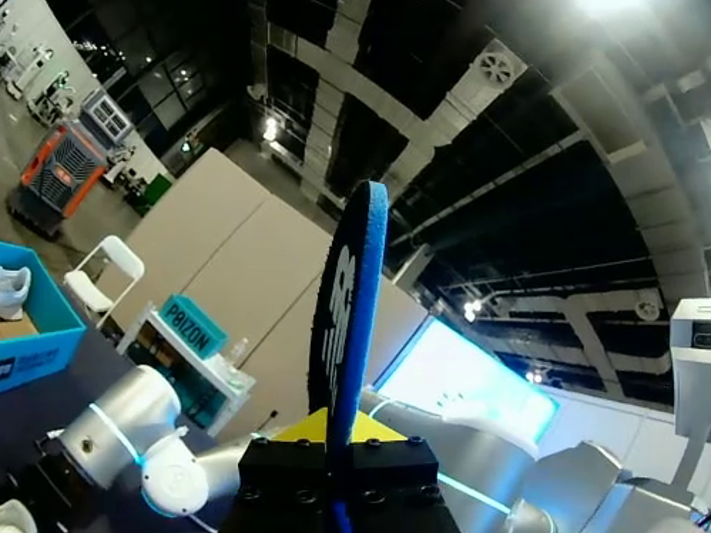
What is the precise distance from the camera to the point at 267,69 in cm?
546.3

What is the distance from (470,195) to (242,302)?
15.102ft

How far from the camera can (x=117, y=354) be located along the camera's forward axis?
0.716m

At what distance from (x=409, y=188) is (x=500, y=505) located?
20.563 ft

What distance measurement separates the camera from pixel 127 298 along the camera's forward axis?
6.279ft

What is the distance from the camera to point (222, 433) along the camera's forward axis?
173.3 cm

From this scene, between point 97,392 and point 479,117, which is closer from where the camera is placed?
point 97,392

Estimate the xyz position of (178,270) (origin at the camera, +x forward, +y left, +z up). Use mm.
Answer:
(2036, 1355, -3)

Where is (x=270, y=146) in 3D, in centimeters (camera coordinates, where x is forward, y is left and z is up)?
(768.5, 232.3, 339.3)

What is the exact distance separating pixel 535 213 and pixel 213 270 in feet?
15.902

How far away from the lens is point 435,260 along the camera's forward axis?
7.426m

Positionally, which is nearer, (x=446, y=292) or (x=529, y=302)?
(x=529, y=302)

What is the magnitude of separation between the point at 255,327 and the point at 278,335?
0.177m

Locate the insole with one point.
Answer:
[348, 315]

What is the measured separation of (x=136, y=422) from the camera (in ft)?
0.868

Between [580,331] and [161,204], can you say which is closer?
[161,204]

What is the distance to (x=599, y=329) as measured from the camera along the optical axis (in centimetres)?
485.0

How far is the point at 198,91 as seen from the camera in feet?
19.597
